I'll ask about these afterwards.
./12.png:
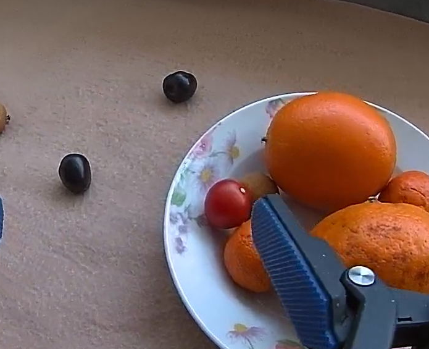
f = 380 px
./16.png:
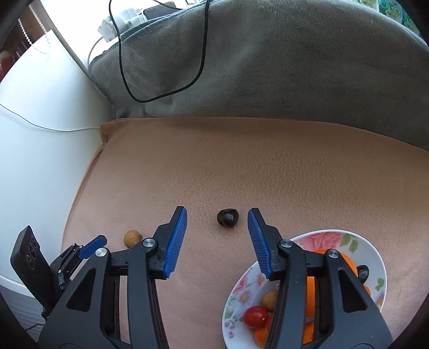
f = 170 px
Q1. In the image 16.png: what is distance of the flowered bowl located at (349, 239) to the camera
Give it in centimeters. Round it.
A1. 12 cm

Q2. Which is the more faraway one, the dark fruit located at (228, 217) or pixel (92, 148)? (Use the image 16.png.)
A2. Pixel (92, 148)

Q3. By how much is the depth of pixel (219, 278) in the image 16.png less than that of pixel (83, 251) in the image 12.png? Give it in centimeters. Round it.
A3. 5 cm

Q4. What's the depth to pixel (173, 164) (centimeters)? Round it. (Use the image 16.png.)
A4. 27 cm

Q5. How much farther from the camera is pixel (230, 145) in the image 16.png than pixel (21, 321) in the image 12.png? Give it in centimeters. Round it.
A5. 7 cm

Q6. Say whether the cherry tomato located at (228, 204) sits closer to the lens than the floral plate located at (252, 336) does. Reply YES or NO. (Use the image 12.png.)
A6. NO

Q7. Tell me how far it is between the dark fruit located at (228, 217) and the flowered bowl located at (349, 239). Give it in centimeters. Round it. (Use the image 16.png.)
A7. 14 cm

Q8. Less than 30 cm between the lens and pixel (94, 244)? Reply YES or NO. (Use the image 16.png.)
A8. YES

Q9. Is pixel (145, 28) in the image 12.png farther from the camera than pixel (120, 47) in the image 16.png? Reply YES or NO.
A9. YES

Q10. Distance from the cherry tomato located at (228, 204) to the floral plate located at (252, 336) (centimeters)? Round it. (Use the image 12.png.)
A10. 7 cm

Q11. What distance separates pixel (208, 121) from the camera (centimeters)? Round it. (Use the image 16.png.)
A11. 28 cm

